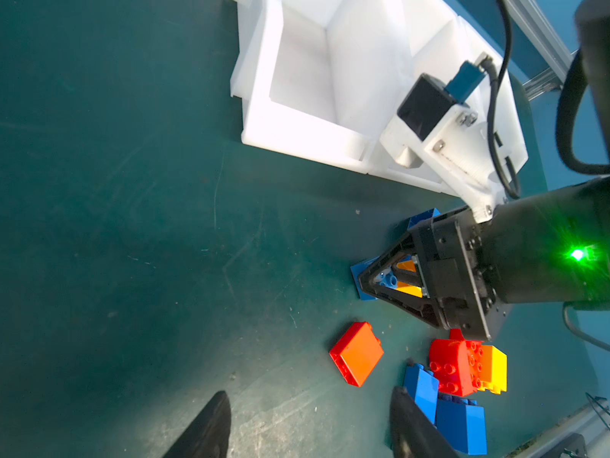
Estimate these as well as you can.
- Depth difference? the surface at x=257, y=364 vs. the surface at x=478, y=225. (Unit: centimetres)
- 2.5 cm
- i need the depth for the surface at x=168, y=181
(Unit: centimetres)
- 17.3 cm
- I need to know which of the surface at x=239, y=72 and the surface at x=574, y=263 is farther from the camera.
- the surface at x=239, y=72
- How much distance lies between the surface at x=478, y=225 and the surface at x=257, y=364, point to point? (Unit: centimetres)
- 16.4 cm
- What is the Euclidean distance between the surface at x=23, y=247 and the surface at x=168, y=181? (Unit: centimetres)
- 7.6 cm
- Which one is more in the foreground, the surface at x=23, y=247 or the surface at x=584, y=232?
- the surface at x=584, y=232
- Next, the distance between the surface at x=584, y=232 and the surface at x=239, y=72. (Unit: centimetres)
- 21.6 cm
